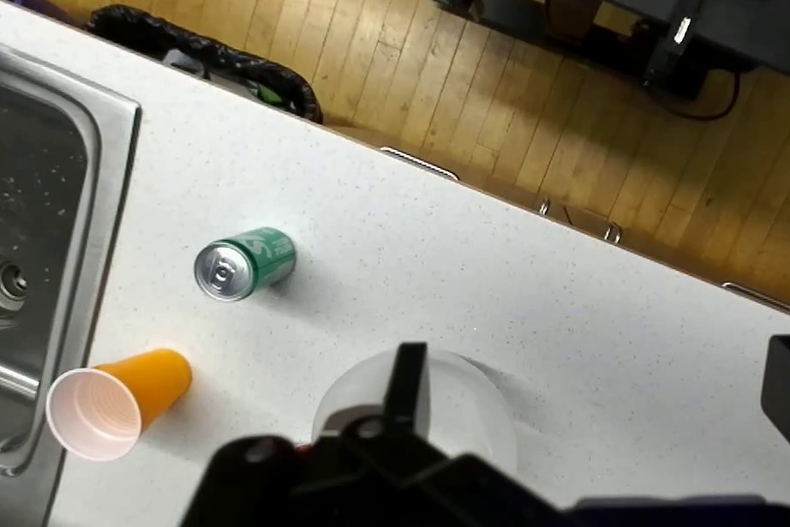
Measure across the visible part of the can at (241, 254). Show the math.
True size ≈ 5.2 cm
Edges: (235, 235), (254, 290)
Size in pixels = √((254 − 235)² + (290 − 235)²) = 58 px
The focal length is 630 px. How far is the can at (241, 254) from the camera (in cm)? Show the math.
Depth = focal length × true size ÷ size in pixels = 630 × 5.2 ÷ 58 = 56.5 cm
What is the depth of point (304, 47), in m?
1.495
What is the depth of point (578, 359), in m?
0.655
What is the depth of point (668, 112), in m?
1.447
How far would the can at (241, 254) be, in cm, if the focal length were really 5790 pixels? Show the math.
Depth = focal length × true size ÷ size in pixels = 5790 × 5.2 ÷ 58 = 519.1 cm
